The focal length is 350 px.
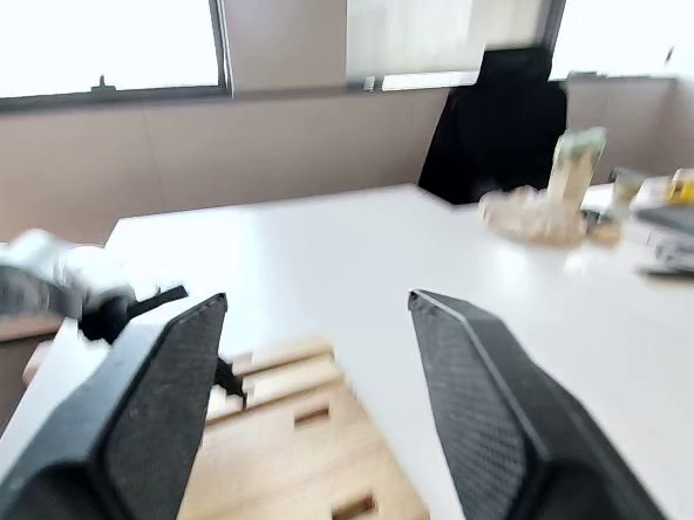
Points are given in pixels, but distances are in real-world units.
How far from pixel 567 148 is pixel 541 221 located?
17.7 cm

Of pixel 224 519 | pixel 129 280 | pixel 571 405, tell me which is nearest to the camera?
pixel 571 405

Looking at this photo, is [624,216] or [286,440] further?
[624,216]

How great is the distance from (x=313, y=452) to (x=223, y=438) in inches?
3.14

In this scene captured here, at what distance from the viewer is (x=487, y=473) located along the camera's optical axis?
0.060 meters

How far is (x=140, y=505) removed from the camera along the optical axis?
5.8cm

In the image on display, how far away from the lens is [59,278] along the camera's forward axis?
0.999ft

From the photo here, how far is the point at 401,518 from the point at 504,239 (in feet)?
1.925

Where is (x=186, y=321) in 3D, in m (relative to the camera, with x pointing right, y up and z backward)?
(-0.035, -0.014, -0.077)

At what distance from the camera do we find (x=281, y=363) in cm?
38.0

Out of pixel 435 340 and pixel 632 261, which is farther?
pixel 632 261

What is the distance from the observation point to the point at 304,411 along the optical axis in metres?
0.317

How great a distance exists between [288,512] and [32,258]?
30.7 cm

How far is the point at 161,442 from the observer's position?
0.210 ft

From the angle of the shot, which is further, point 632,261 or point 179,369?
point 632,261

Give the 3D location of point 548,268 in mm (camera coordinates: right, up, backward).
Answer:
(329, -15, -599)

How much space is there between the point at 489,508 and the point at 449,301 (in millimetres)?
42

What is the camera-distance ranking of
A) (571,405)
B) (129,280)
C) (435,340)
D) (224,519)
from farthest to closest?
(129,280) → (224,519) → (435,340) → (571,405)

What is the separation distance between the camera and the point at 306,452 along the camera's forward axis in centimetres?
28.0

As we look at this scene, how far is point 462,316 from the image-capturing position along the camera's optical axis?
7.5cm

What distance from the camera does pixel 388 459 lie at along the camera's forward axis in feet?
0.907

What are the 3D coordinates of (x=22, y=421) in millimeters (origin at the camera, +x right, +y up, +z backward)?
(-321, -159, -328)

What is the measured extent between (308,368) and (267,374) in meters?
0.043
